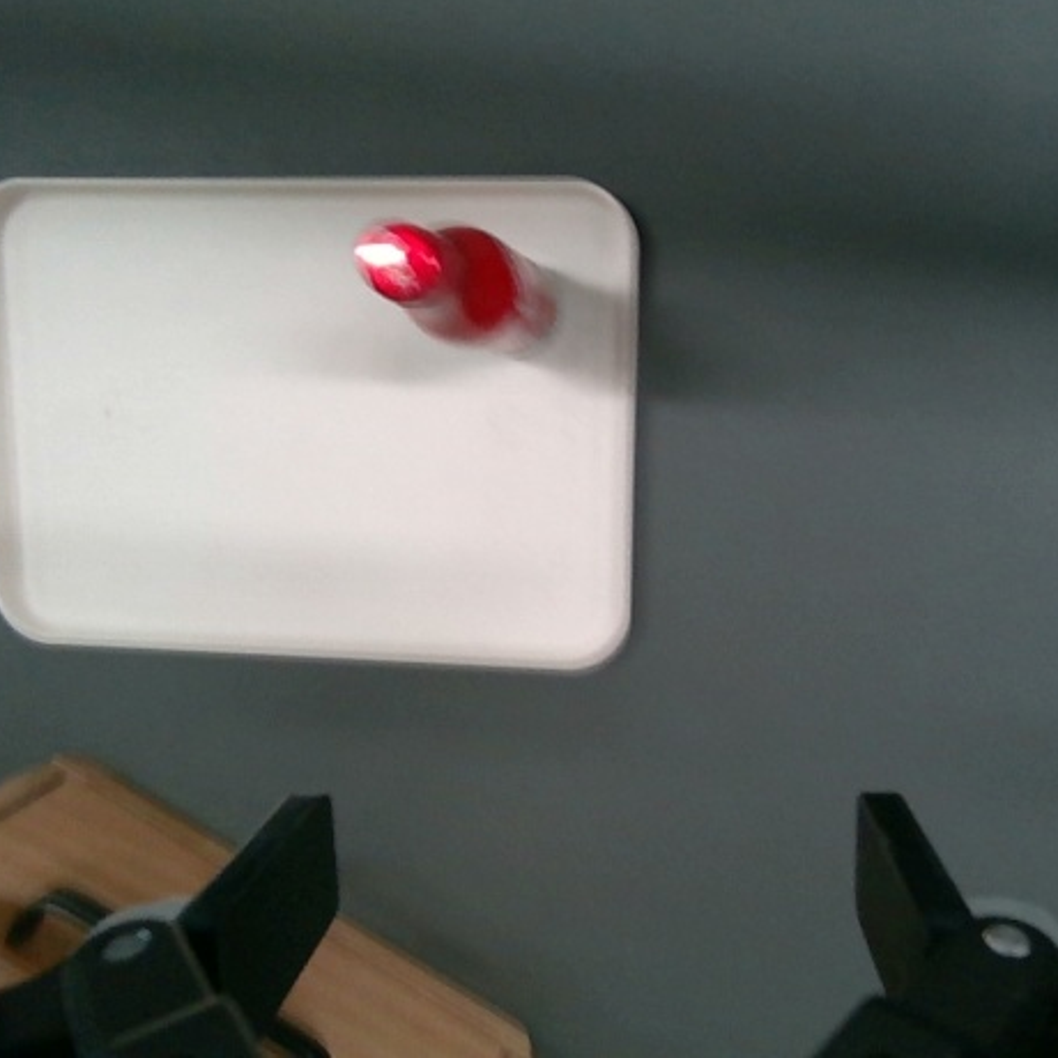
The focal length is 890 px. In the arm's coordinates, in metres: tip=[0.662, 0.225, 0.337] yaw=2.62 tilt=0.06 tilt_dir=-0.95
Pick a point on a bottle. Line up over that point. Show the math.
Bottle: pixel (458, 281)
Going straight down, the gripper lands at: (663, 537)
Gap right in the image ≈ -0.068 m
Gap up in the image ≈ 0.121 m
Image right, in the arm's axes = (cos(yaw), sin(yaw)) = (cos(2.62), sin(2.62)) = (-0.867, 0.498)
Image up, in the arm's axes = (-sin(yaw), cos(yaw)) = (-0.498, -0.867)
Move = gap right × image right + gap up × image up = -0.068 × (-0.867, 0.498) + 0.121 × (-0.498, -0.867) = (-0.001, -0.139) m
Goal = tip + move = (0.662, 0.225) + (-0.001, -0.139) = (0.661, 0.086) m
Length of the move = √((-0.001)² + (-0.139)²) = 0.139 m
Lined up before the move (within 0.02 m)? 0.139 ≥ 0.02, so no
